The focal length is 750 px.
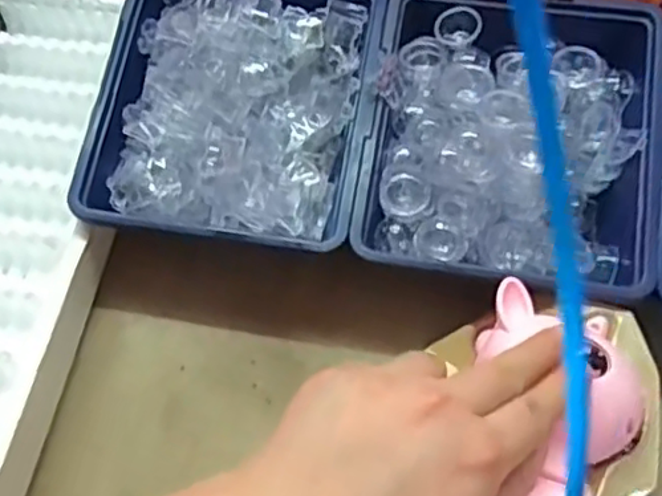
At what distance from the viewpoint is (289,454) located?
0.233 m

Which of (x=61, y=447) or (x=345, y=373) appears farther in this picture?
(x=61, y=447)

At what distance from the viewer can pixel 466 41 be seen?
412 mm

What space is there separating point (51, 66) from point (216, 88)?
0.407ft

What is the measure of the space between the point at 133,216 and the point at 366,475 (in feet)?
0.670

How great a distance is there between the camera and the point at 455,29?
419 mm

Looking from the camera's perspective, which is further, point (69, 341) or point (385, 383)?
point (69, 341)

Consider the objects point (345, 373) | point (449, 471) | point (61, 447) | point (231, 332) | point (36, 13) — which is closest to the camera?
point (449, 471)

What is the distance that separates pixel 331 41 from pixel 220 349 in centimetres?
18.0

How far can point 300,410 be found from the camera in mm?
249

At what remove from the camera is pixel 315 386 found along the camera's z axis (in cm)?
25.9

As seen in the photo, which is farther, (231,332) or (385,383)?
(231,332)

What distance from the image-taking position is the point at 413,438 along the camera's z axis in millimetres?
237

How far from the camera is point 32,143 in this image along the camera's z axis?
43.4cm

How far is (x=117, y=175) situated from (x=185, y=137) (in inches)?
1.62

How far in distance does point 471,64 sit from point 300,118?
95 millimetres

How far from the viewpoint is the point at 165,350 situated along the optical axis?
1.287 ft

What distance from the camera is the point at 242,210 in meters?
0.379

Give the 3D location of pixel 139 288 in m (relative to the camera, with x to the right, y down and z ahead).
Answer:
(-0.106, 0.022, 0.408)

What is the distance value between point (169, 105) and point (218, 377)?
14.8 centimetres

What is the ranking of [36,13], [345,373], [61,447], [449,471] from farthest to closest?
[36,13], [61,447], [345,373], [449,471]

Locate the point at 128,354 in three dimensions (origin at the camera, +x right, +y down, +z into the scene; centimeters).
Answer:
(-10.8, 5.7, 38.9)

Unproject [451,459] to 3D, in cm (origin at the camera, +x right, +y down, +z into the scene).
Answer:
(3.8, 6.7, 23.6)
